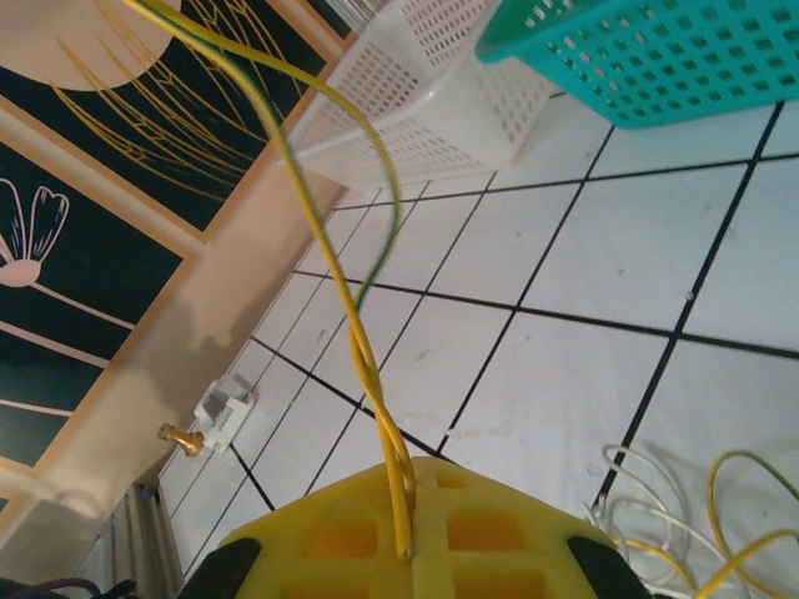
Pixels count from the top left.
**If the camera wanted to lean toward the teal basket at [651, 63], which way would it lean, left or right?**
right

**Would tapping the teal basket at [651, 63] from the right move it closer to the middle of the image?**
yes

